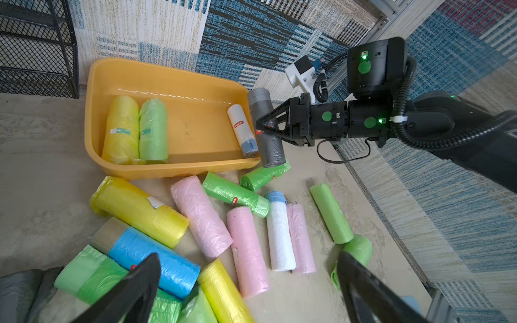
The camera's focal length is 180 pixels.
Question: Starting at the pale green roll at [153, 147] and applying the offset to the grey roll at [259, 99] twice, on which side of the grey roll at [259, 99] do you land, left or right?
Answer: right

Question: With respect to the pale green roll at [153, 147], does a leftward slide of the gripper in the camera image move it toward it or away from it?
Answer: toward it

